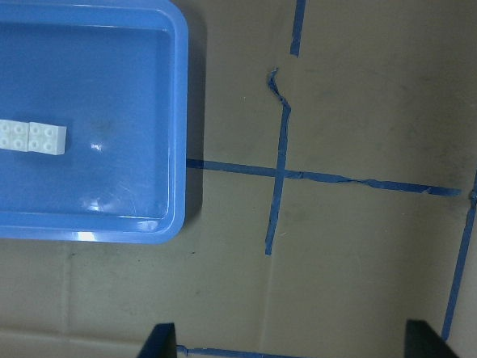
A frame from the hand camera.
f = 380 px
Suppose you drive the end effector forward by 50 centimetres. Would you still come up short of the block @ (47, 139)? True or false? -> False
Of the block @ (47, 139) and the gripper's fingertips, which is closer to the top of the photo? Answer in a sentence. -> The block @ (47, 139) is nearer the top of the photo than the gripper's fingertips.
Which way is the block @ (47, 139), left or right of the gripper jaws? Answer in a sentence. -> To grasp the block @ (47, 139), the jaws have to slide left.
